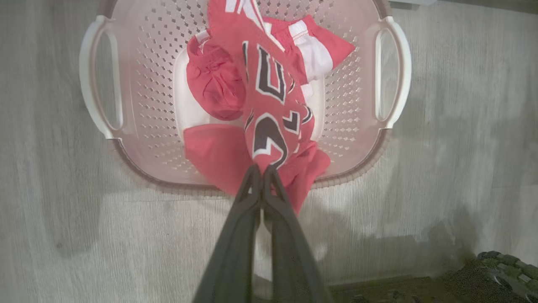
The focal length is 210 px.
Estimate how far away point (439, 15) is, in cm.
39.8
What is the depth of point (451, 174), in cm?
44.2
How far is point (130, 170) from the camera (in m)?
0.22
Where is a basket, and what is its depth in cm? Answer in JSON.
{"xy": [150, 26], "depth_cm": 25.6}
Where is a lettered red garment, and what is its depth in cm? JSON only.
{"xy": [208, 62], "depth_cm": 27.2}
